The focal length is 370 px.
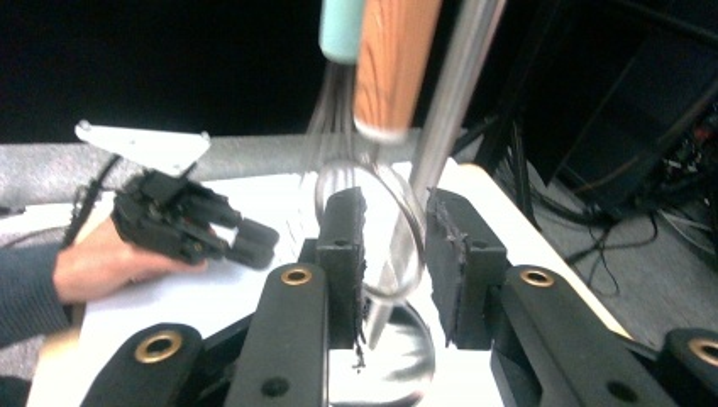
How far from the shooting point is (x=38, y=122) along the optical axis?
1.040 meters

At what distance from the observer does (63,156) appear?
55.09 inches

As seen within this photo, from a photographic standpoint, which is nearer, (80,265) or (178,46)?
(80,265)

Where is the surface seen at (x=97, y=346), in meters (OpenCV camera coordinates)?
(-0.229, 0.126, 0.321)

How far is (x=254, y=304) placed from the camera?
37.1 centimetres

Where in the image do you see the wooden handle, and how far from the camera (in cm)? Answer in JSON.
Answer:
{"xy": [390, 65], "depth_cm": 11.9}

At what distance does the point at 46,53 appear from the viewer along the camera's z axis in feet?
3.056

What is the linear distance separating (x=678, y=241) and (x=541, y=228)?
596 millimetres

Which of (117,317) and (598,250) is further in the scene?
(598,250)

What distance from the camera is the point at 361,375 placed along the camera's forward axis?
327mm

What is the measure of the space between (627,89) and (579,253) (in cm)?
60.2

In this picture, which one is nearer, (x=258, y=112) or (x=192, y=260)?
(x=192, y=260)

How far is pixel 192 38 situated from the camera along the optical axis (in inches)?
39.85

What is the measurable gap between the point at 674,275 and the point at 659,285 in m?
0.109

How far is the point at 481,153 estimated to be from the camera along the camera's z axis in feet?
5.052

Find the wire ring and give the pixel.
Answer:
[373, 233]

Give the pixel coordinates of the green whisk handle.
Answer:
(341, 29)

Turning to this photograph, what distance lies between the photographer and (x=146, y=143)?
0.907 feet

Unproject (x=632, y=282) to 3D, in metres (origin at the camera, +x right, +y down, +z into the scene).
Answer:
(0.984, 0.280, 1.304)

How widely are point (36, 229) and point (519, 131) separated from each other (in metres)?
1.720

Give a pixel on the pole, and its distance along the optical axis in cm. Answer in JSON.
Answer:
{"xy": [441, 144], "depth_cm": 18.0}
